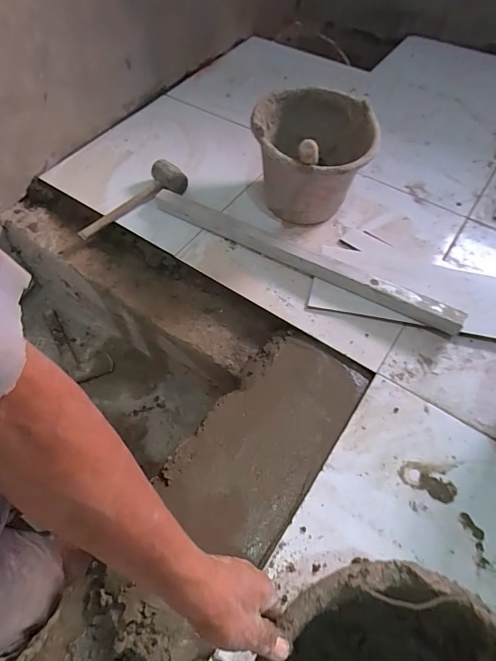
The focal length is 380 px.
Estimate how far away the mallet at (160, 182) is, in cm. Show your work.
Endpoints: (84, 240), (169, 161)
Actual span ≈ 28.2 cm
Span in pixels = √((169 - 84)² + (240 - 161)²) = 116 px
Depth = focal length · actual span / span in pixels = 380 · 28.2 / 116 = 92.4 cm
